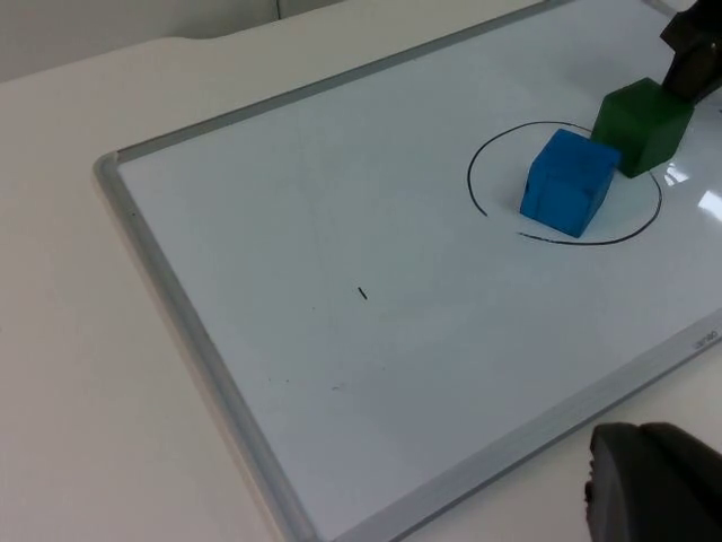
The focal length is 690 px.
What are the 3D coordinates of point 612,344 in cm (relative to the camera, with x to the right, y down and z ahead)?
(16.2, 4.0, 45.6)

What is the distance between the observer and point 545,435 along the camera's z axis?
0.415m

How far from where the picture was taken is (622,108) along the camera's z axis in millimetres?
523

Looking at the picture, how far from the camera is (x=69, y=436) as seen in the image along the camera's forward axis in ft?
1.379

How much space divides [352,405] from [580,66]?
0.419 meters

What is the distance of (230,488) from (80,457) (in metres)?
0.093

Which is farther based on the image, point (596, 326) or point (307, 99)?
point (307, 99)

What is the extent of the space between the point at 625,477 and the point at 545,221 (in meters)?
0.441

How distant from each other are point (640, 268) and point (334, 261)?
21.9cm

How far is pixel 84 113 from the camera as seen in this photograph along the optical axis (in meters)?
0.625

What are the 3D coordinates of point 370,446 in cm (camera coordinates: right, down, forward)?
(0.3, 9.7, 41.1)

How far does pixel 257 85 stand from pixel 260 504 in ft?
1.333

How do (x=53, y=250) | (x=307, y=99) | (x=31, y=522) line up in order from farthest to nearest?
(x=307, y=99)
(x=53, y=250)
(x=31, y=522)

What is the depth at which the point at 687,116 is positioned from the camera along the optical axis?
52.8 cm

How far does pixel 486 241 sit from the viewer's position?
1.690 ft

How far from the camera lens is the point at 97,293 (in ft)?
1.612

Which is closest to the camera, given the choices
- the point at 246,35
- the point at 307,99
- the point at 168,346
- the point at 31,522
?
the point at 31,522

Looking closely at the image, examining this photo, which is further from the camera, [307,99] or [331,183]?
[307,99]

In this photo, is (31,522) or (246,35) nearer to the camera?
(31,522)

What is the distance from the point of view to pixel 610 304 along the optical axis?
477 mm

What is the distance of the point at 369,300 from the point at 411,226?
0.258ft

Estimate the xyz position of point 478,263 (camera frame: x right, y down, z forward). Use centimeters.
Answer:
(8.3, -1.4, 50.2)

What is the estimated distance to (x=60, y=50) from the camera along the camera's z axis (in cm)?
68.0
